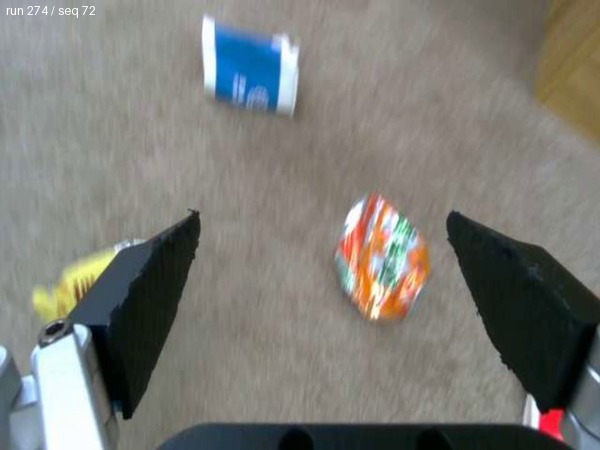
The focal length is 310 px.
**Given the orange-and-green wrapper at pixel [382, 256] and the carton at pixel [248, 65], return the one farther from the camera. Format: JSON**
{"answer": "carton"}

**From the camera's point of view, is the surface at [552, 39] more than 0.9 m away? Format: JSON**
{"answer": false}

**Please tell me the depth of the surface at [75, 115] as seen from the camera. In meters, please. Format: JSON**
{"answer_m": 0.304}

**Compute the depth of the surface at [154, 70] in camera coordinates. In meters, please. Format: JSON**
{"answer_m": 0.341}

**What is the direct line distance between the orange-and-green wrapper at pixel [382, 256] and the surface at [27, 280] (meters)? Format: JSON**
{"answer_m": 0.305}

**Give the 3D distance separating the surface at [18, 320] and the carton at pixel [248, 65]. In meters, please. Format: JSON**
{"answer_m": 0.272}

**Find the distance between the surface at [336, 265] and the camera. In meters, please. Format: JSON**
{"answer_m": 0.304}

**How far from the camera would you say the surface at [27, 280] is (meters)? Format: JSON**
{"answer_m": 0.247}

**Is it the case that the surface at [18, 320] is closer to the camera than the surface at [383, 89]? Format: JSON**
{"answer": true}

